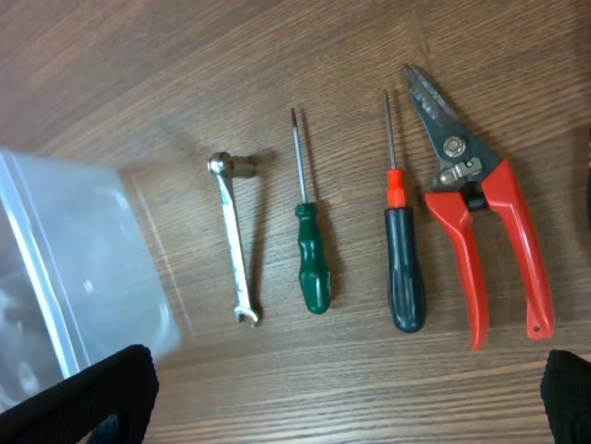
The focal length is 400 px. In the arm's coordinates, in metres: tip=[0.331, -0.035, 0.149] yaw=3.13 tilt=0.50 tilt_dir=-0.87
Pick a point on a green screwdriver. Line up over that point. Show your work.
Green screwdriver: at (315, 273)
Going straight down, the gripper lands at: (437, 263)
Offset right in the image ≈ -0.075 m
Offset up in the image ≈ -0.009 m
Image right, in the arm's axes = (cos(yaw), sin(yaw)) = (cos(3.13), sin(3.13)) = (-1.000, 0.012)
Image up, in the arm's axes = (-sin(yaw), cos(yaw)) = (-0.012, -1.000)
Move = offset right × image right + offset up × image up = -0.075 × (-1.000, 0.012) + (-0.009) × (-0.012, -1.000) = (0.075, 0.008) m
Target = tip + move = (0.331, -0.035) + (0.075, 0.008) = (0.406, -0.027) m
Distance to move = √(0.075² + 0.008²) = 0.075 m
Lined up already (within 0.02 m)? 0.075 ≥ 0.02, so no
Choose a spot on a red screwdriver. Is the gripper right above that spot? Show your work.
Red screwdriver: at (405, 289)
Going straight down, the gripper lands at: (437, 263)
Offset right in the image ≈ -0.016 m
Offset up in the image ≈ -0.014 m
Image right, in the arm's axes = (cos(yaw), sin(yaw)) = (cos(3.13), sin(3.13)) = (-1.000, 0.012)
Image up, in the arm's axes = (-sin(yaw), cos(yaw)) = (-0.012, -1.000)
Move = offset right × image right + offset up × image up = -0.016 × (-1.000, 0.012) + (-0.014) × (-0.012, -1.000) = (0.016, 0.014) m
Target = tip + move = (0.331, -0.035) + (0.016, 0.014) = (0.347, -0.021) m
Distance to move = √(0.016² + 0.014²) = 0.021 m
Lined up (within 0.02 m)? 0.021 ≥ 0.02, so no
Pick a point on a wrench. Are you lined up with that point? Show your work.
Wrench: at (227, 167)
Going straight down, the gripper lands at: (437, 263)
Offset right in the image ≈ -0.134 m
Offset up in the image ≈ 0.059 m
Image right, in the arm's axes = (cos(yaw), sin(yaw)) = (cos(3.13), sin(3.13)) = (-1.000, 0.012)
Image up, in the arm's axes = (-sin(yaw), cos(yaw)) = (-0.012, -1.000)
Move = offset right × image right + offset up × image up = -0.134 × (-1.000, 0.012) + 0.059 × (-0.012, -1.000) = (0.133, -0.061) m
Target = tip + move = (0.331, -0.035) + (0.133, -0.061) = (0.464, -0.096) m
Distance to move = √(0.133² + (-0.061)²) = 0.146 m
Lined up (within 0.02 m)? 0.146 ≥ 0.02, so no
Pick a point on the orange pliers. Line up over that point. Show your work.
Orange pliers: at (473, 184)
Going straight down, the gripper lands at: (437, 263)
Offset right in the image ≈ 0.020 m
Offset up in the image ≈ 0.047 m
Image right, in the arm's axes = (cos(yaw), sin(yaw)) = (cos(3.13), sin(3.13)) = (-1.000, 0.012)
Image up, in the arm's axes = (-sin(yaw), cos(yaw)) = (-0.012, -1.000)
Move = offset right × image right + offset up × image up = 0.020 × (-1.000, 0.012) + 0.047 × (-0.012, -1.000) = (-0.021, -0.047) m
Target = tip + move = (0.331, -0.035) + (-0.021, -0.047) = (0.310, -0.082) m
Distance to move = √((-0.021)² + (-0.047)²) = 0.051 m
Lined up already (within 0.02 m)? 0.051 ≥ 0.02, so no
